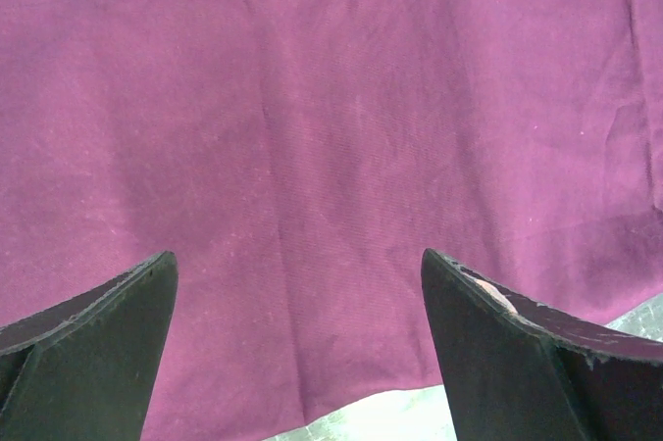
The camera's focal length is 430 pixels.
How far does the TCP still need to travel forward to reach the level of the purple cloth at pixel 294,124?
~14 centimeters.
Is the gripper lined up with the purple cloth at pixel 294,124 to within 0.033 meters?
No.
